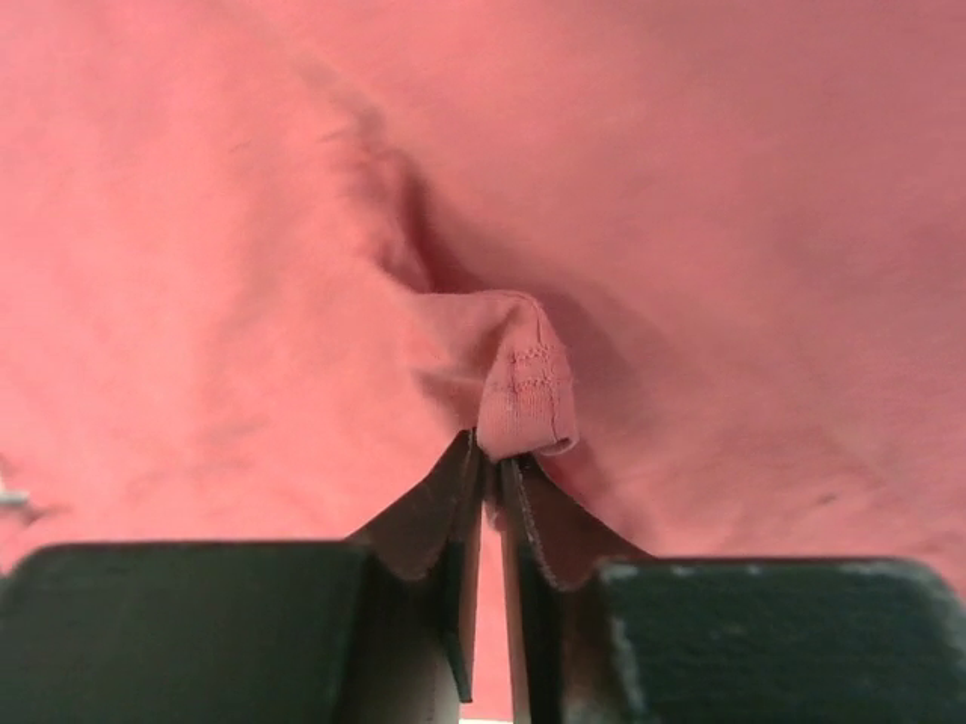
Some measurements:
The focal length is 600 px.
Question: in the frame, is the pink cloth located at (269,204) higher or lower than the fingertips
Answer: higher

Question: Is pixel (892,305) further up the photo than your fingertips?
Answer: yes

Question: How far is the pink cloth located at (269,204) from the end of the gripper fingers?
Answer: 3.3 inches

